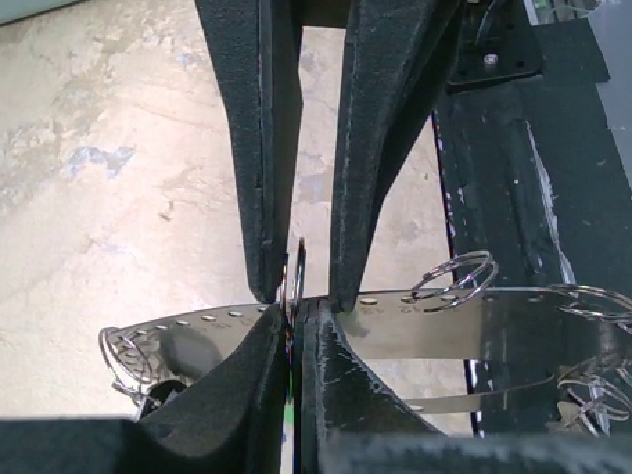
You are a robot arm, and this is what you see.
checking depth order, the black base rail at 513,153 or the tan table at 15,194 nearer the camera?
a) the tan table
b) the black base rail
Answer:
b
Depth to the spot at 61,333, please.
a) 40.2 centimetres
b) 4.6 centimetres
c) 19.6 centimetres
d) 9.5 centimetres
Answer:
a
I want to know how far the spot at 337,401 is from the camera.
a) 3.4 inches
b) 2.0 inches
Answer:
a
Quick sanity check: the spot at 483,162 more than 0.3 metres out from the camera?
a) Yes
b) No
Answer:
a
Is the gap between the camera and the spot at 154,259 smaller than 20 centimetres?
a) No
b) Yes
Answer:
a
